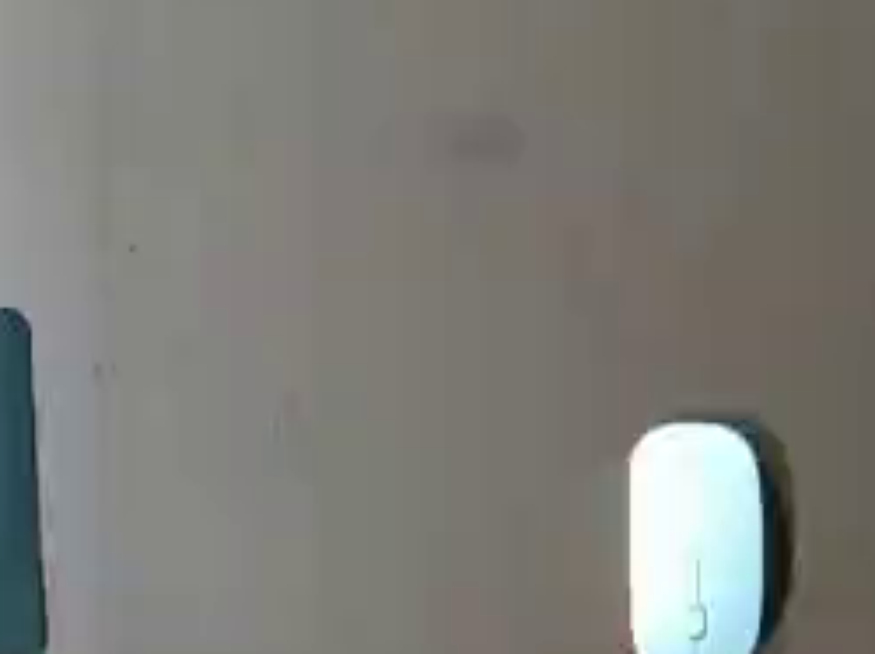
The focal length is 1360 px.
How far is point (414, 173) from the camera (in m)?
0.597
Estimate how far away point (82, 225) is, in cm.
60.2
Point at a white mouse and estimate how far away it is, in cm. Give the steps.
Location: (691, 473)
Opposite edges: (631, 550), (764, 550)
Span in the image = 764 − 631 = 133 px
Real span ≈ 5.8 cm
Depth = focal length × real span / span in the image = 1360 × 5.8 / 133 = 59.3 cm
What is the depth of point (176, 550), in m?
0.614
